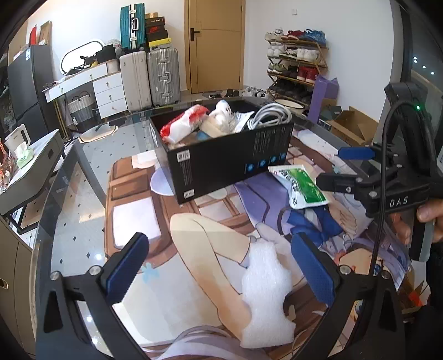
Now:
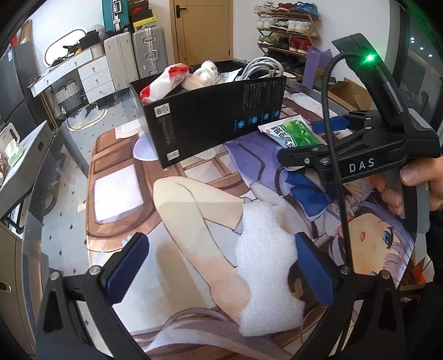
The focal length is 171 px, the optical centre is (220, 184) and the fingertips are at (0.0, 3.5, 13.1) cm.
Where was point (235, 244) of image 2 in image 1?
[241, 276]
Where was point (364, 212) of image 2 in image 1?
[356, 248]
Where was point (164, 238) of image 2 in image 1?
[180, 267]
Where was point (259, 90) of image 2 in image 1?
[269, 137]
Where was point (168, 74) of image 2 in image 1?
[188, 118]
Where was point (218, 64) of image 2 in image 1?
[232, 104]
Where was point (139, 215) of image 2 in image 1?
[157, 245]
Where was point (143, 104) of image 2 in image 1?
[164, 145]
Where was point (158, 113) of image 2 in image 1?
[179, 158]
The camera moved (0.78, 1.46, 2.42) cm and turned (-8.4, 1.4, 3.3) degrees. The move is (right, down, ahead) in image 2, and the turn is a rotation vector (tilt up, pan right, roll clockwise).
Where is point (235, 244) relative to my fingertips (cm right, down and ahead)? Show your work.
Match in image 1: (241, 276)
Lens distortion: too large to triangulate
Depth by eye ≈ 12.3 cm
Right of the camera ≈ 1.1 cm
Down from the camera ≈ 4.6 cm
Offset = (right, down, depth) - fingertips = (1.1, 4.6, 12.3) - (0.0, 3.5, 13.1) = (1.1, 1.1, -0.8) cm
Between the fingers? yes
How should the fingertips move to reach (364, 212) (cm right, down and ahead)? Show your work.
Match in image 1: (356, 248)
Lens distortion: too large to triangulate
Depth by eye ≈ 13.3 cm
Right of the camera ≈ 15.5 cm
Down from the camera ≈ 3.1 cm
Offset = (right, down, depth) - fingertips = (15.5, 3.1, 13.3) - (0.0, 3.5, 13.1) = (15.5, -0.4, 0.2) cm
Between the fingers? no
